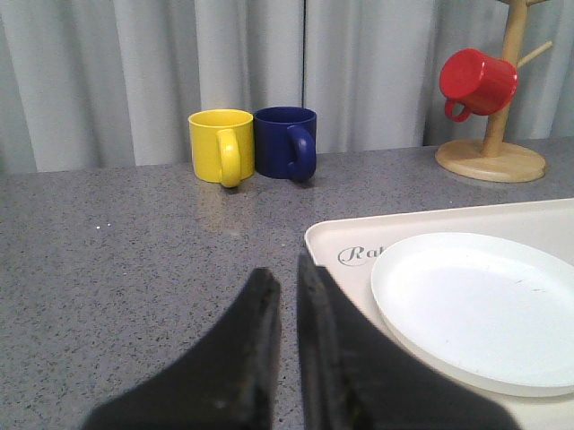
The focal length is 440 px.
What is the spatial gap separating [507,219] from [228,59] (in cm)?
41.7

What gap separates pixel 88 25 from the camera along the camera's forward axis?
1.984 ft

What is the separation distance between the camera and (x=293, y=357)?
0.33 meters

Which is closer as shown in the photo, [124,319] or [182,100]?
[124,319]

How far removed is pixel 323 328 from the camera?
0.281 feet

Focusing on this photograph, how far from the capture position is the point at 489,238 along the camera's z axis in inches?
16.85

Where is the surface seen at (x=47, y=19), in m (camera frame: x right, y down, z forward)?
(-0.307, -0.225, 0.567)

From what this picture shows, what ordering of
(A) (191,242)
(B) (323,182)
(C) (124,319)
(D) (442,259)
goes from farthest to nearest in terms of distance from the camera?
(B) (323,182), (A) (191,242), (D) (442,259), (C) (124,319)

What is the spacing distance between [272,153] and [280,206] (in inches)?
3.79

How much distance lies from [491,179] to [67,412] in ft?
1.80

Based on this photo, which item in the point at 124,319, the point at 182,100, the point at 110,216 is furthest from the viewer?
the point at 182,100

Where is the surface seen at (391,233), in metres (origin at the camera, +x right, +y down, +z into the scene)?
(0.112, 0.042, 0.477)

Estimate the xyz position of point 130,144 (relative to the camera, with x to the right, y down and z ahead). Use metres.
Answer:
(-0.239, -0.077, 0.670)

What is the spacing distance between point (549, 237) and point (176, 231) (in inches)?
15.72

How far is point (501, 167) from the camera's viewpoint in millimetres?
620

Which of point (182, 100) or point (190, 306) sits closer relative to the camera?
point (190, 306)

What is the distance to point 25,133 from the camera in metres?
0.64

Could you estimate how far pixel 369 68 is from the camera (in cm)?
66.7

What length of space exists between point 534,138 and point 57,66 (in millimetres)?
758

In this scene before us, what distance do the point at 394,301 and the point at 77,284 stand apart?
0.28m

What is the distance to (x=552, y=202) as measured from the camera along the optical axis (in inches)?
20.39

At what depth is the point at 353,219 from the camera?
480 mm
